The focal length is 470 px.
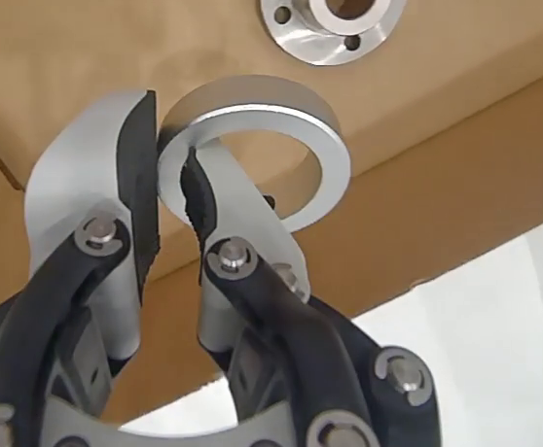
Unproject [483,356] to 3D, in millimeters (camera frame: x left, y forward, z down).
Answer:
(-113, 294, 70)

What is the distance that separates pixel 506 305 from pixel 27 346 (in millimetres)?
262

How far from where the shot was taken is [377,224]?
196 millimetres

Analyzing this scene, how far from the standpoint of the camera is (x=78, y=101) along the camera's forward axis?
0.174m

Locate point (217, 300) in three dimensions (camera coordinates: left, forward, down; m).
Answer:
(0.010, 0.093, 0.015)

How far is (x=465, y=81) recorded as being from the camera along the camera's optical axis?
0.682ft

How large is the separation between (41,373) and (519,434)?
0.343 metres

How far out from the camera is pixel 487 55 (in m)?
0.204

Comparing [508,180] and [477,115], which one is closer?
[508,180]

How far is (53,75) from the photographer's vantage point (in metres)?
0.166

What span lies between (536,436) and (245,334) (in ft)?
1.059

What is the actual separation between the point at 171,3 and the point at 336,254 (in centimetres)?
11.6

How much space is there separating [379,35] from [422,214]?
0.070m

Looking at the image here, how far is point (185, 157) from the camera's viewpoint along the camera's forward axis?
121mm

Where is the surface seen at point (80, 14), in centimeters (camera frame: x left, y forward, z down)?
(7.1, 15.8, -7.9)

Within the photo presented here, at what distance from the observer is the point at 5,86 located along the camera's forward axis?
0.164 m

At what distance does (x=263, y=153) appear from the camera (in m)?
0.202

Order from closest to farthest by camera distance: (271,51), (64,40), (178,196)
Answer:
1. (178,196)
2. (64,40)
3. (271,51)

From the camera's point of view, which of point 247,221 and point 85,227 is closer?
point 85,227

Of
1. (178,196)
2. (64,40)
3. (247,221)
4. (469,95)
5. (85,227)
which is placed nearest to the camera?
(85,227)

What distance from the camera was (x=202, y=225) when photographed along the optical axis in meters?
0.113

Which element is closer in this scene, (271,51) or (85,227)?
(85,227)
